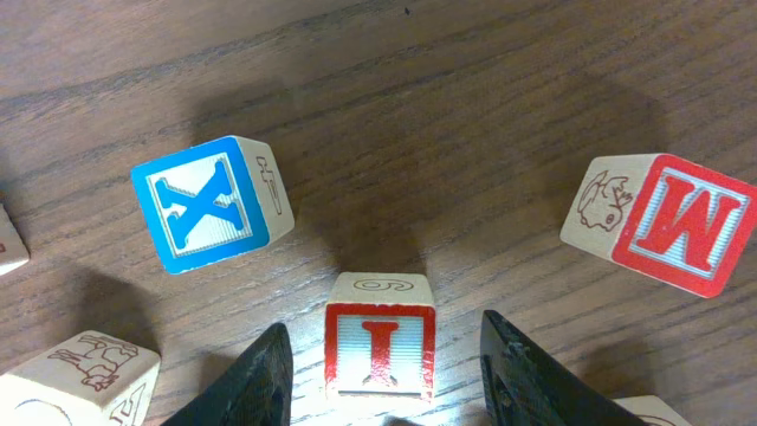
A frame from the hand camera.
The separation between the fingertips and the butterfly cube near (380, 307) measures 1.1 centimeters.
